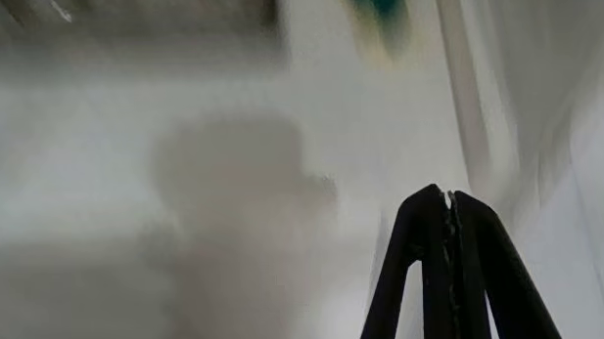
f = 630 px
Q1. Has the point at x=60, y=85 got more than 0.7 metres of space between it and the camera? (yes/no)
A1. no

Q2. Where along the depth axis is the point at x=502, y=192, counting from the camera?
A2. around 32.6 centimetres

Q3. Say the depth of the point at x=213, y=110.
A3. around 38.5 centimetres

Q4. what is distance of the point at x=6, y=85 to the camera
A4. around 39.5 centimetres

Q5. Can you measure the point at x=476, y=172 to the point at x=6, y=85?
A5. around 27.4 centimetres

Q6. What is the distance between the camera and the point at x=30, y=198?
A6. around 36.0 centimetres

